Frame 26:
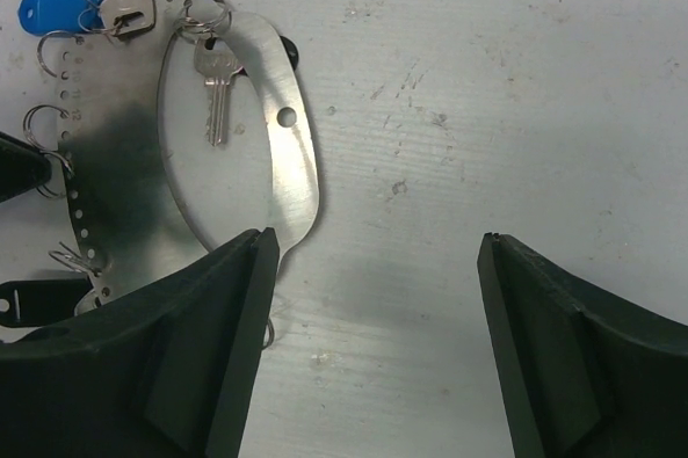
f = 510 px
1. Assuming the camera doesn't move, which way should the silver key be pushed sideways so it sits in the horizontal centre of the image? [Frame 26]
right
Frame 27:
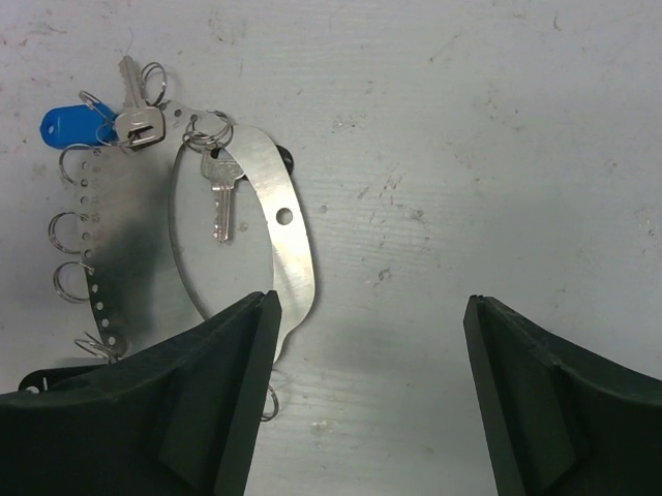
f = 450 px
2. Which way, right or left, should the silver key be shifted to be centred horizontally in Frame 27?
right
